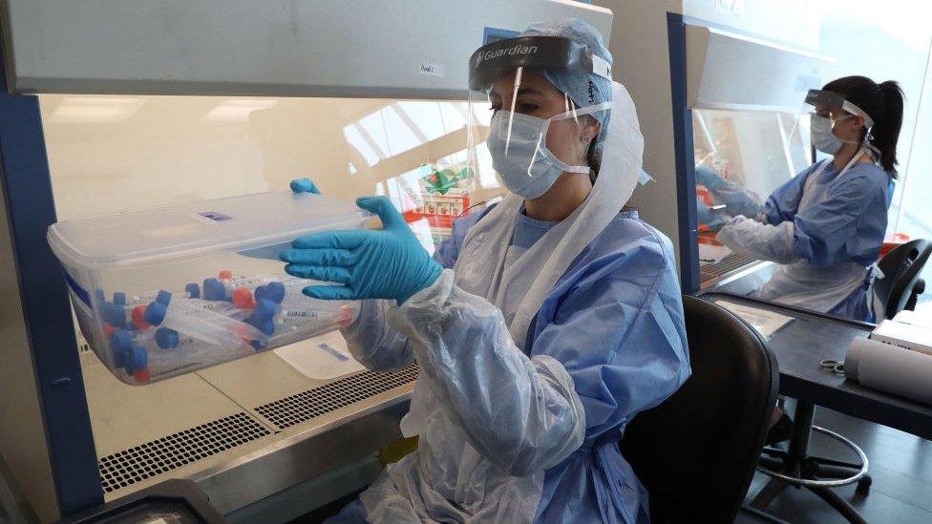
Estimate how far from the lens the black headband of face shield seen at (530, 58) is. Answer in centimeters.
Approx. 114.1 cm.

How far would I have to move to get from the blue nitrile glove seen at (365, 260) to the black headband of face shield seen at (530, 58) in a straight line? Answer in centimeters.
Approx. 42.5 cm.

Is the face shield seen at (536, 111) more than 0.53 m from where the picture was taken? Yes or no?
Yes.

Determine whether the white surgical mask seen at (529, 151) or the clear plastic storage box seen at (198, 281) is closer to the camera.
The clear plastic storage box.

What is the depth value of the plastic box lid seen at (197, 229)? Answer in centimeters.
Approx. 94.7 cm.

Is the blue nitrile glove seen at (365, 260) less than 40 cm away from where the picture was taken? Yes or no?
No.

